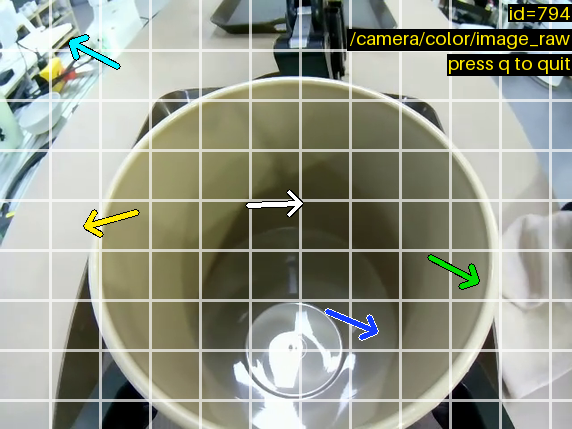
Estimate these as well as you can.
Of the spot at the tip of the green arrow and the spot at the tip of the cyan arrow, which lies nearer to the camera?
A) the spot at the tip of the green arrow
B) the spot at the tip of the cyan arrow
A)
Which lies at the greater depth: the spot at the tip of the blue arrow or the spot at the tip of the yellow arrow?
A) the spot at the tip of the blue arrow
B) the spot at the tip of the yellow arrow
B)
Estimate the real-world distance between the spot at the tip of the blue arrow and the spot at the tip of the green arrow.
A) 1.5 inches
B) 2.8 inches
B)
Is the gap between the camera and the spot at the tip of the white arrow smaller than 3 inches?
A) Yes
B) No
B)
